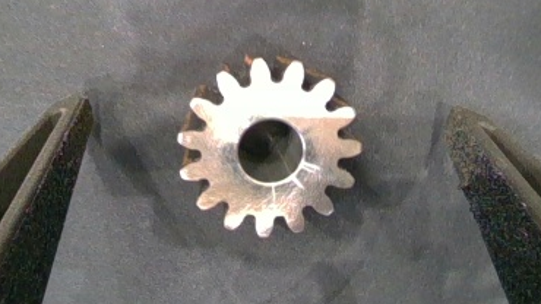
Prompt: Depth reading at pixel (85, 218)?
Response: Roughly 13.2cm.

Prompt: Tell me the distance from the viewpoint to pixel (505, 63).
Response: Roughly 13.6cm.

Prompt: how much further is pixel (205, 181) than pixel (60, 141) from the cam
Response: Roughly 2.0cm.

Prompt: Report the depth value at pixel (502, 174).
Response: Roughly 10.1cm.

